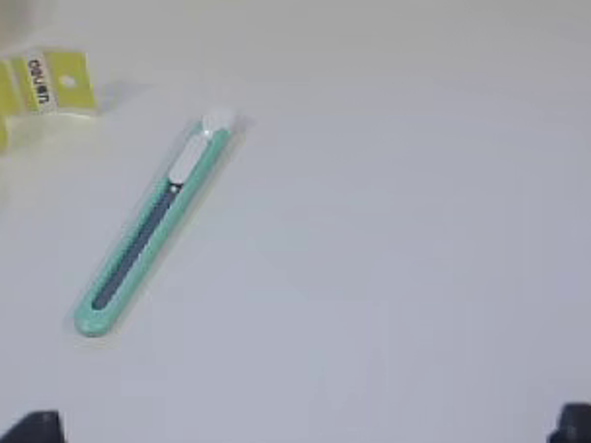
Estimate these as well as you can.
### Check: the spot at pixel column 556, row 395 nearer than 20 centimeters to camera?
Nope.

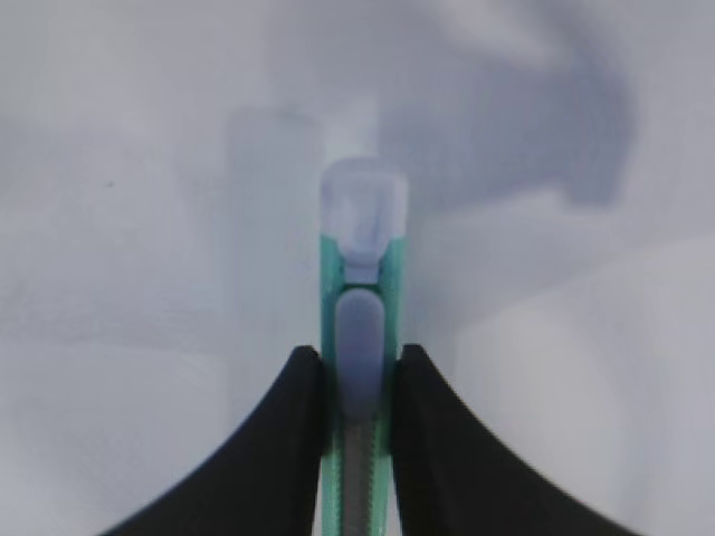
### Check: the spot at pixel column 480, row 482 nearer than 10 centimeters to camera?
Yep.

